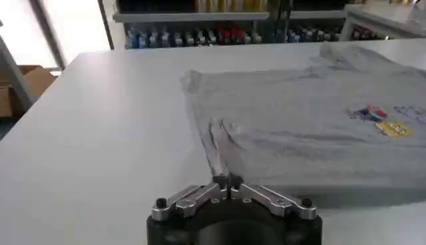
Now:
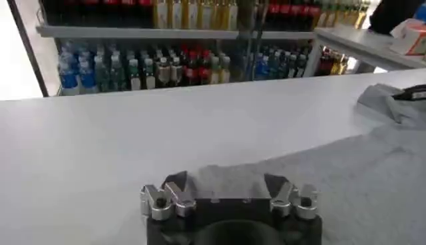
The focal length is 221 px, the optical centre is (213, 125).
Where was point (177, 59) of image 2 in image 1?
[214, 38]
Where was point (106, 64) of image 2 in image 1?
[158, 42]
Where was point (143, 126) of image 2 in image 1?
[164, 63]
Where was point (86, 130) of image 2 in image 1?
[135, 63]
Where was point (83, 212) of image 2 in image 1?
[130, 88]
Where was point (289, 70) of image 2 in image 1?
hidden
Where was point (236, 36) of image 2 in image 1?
[267, 17]
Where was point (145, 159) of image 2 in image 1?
[161, 75]
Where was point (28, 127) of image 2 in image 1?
[109, 61]
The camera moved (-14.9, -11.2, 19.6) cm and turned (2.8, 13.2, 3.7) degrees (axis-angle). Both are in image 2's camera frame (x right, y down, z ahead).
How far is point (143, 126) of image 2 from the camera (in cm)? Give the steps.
In image 1: (164, 63)
Lens distortion: small
Corrected for the turn = (164, 63) rotated by (-2.8, -13.2, -3.7) degrees = (104, 75)
Shift in y = 75 - 126 = -51 px
Pixels from centre = 75 - 125 = -50 px
Depth = (focal length * move down - pixels from centre * move ahead) / shift = (221 * (-11.2) - (-50) * 19.6) / (-51) = (-2475.2 - (-980)) / (-51) = -1495.2 / (-51) = 29.3 cm
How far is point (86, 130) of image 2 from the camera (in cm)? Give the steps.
In image 1: (135, 63)
Lens distortion: small
Corrected for the turn = (135, 63) rotated by (-2.8, -13.2, -3.7) degrees = (69, 75)
Shift in y = 75 - 130 = -55 px
Pixels from centre = 75 - 125 = -50 px
Depth = (focal length * move down - pixels from centre * move ahead) / shift = (221 * (-11.2) - (-50) * 19.6) / (-55) = (-2475.2 - (-980)) / (-55) = -1495.2 / (-55) = 27.2 cm
